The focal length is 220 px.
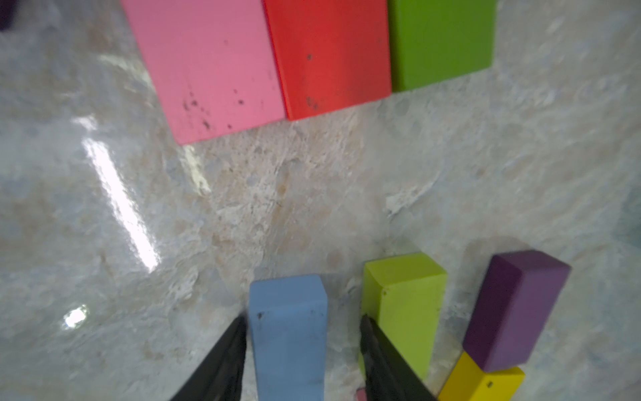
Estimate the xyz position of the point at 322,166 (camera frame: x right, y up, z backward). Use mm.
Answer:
(6, 11, -79)

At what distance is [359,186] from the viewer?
85mm

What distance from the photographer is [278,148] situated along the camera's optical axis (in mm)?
74

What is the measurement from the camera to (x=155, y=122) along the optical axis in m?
0.065

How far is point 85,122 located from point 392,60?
0.086 meters

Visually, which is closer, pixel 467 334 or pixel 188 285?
pixel 188 285

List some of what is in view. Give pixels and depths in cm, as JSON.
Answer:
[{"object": "blue block", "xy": [287, 329], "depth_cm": 7.9}]

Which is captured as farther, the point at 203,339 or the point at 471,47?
the point at 203,339

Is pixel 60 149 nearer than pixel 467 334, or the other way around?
pixel 60 149

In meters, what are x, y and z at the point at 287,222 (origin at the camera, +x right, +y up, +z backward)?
(-0.007, -0.008, -0.084)

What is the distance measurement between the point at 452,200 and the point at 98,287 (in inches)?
5.46

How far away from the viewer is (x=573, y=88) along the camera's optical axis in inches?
3.50

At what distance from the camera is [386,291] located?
0.083 metres

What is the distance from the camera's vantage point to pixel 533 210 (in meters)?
0.107

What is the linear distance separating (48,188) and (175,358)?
2.90 inches

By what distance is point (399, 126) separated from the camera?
80mm

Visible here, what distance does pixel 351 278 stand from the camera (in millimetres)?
99

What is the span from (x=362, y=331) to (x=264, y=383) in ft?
0.137
